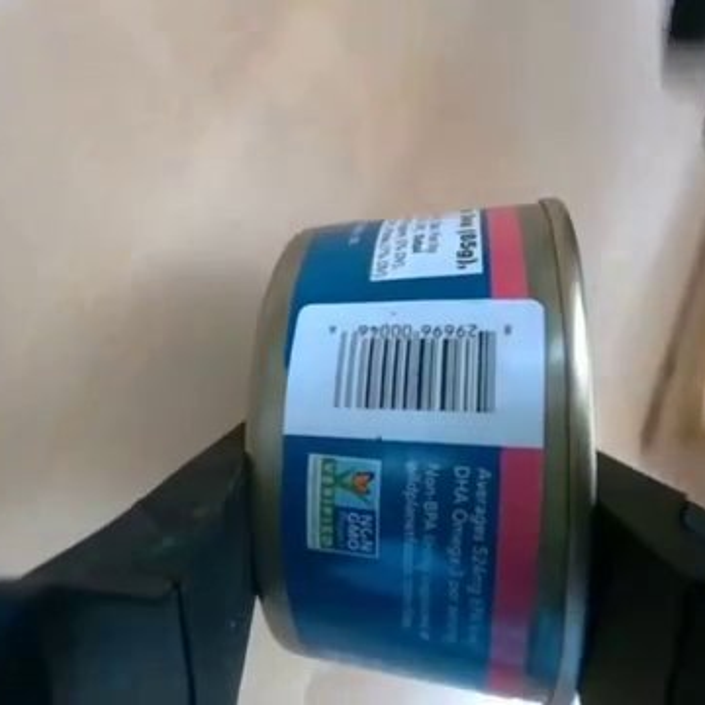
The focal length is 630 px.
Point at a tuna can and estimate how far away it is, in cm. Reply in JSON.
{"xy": [422, 433], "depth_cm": 7.7}
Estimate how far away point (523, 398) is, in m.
0.074
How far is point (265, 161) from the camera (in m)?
0.146
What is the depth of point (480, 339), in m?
0.078
